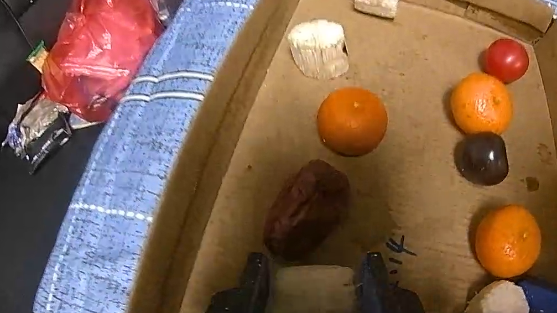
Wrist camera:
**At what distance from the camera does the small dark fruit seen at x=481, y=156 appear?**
It's roughly 15.0 centimeters from the lens.

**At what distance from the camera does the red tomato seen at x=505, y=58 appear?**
It's roughly 18.2 centimeters from the lens.

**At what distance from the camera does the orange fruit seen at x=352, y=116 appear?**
It's roughly 15.0 centimeters from the lens.

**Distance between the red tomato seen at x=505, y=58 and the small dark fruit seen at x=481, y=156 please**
~8.2 centimeters

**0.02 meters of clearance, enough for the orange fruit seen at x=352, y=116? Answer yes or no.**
no

